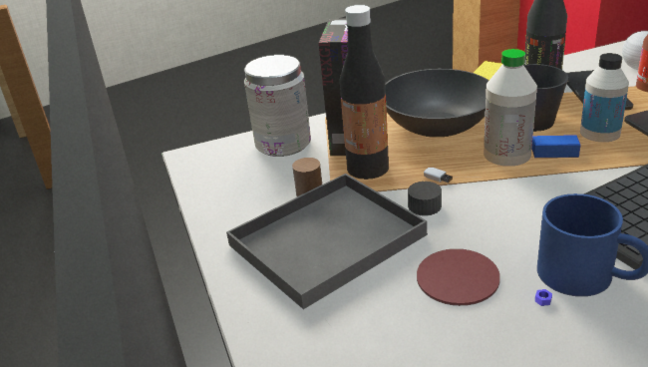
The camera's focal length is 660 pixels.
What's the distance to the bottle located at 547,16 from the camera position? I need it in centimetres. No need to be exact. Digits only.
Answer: 99
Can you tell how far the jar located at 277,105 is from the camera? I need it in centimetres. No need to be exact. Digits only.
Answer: 95
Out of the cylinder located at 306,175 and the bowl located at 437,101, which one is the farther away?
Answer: bowl
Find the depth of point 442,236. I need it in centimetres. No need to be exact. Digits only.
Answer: 80
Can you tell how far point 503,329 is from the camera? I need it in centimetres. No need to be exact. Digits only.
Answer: 66
